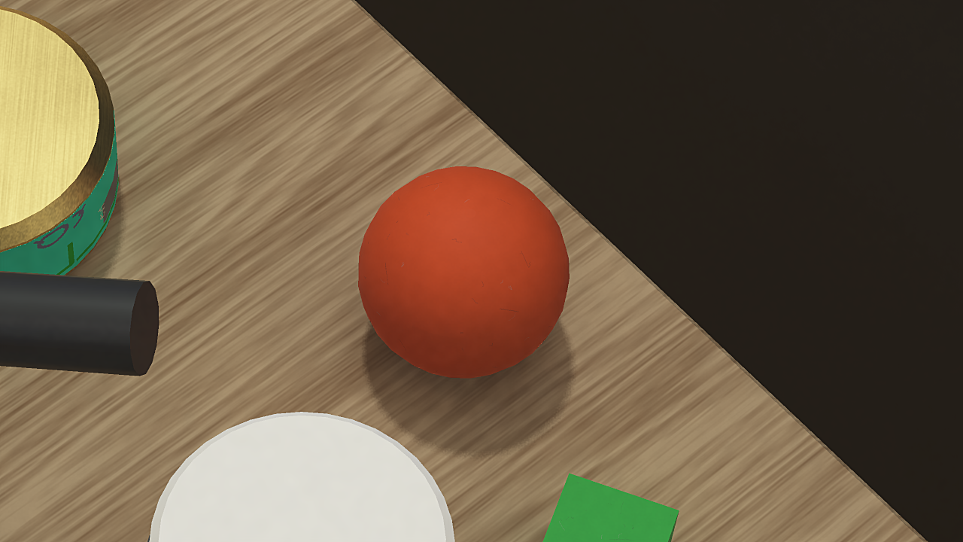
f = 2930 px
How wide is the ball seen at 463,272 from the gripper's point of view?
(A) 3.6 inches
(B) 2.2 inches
B
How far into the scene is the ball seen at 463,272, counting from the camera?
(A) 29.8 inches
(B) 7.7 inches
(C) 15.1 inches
A
